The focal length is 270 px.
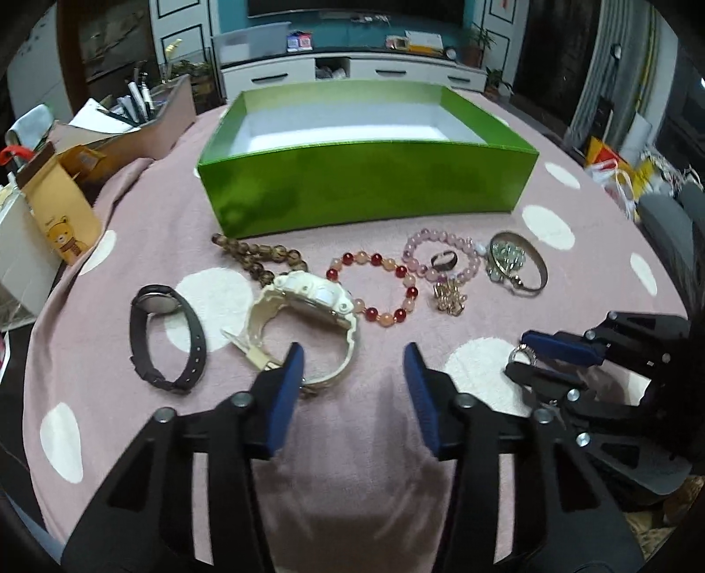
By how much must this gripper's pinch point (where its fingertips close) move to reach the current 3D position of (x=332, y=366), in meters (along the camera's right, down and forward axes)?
(-0.011, 0.015, 0.018)

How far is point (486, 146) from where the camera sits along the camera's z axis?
17.0 cm

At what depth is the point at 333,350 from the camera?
0.507 feet

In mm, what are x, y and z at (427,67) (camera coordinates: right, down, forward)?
(552, -1562, 1485)

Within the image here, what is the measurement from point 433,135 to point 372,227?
220 millimetres

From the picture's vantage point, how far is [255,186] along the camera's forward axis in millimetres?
168

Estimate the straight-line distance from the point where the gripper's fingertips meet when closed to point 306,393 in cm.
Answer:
3.9

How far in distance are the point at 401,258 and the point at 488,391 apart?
11.2cm

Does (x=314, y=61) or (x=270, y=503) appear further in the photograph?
(x=314, y=61)

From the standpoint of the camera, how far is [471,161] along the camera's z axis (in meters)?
0.181

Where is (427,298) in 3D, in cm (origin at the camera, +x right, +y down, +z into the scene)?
(5.0, 1.3, 17.7)

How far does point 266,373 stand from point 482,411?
0.076 meters

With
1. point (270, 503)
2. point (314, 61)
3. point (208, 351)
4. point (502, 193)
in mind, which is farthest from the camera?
point (314, 61)

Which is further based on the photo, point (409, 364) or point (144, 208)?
point (144, 208)

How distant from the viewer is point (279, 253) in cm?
18.6

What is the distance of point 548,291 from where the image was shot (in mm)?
183

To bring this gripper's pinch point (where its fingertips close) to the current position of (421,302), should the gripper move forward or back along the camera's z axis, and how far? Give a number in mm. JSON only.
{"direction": "forward", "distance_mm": 45}

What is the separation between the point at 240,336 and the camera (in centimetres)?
15.4

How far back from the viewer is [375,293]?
0.179 m

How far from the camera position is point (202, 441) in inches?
2.52

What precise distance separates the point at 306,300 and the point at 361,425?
0.239ft

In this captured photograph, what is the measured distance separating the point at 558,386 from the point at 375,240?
0.537 ft

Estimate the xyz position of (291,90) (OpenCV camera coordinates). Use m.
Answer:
(-0.077, -0.236, 0.273)

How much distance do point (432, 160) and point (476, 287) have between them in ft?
0.321

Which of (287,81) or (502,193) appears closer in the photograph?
(502,193)

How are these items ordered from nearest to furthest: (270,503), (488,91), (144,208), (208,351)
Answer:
(270,503), (208,351), (144,208), (488,91)

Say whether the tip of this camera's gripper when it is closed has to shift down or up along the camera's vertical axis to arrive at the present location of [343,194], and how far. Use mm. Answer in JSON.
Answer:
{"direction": "up", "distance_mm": 96}
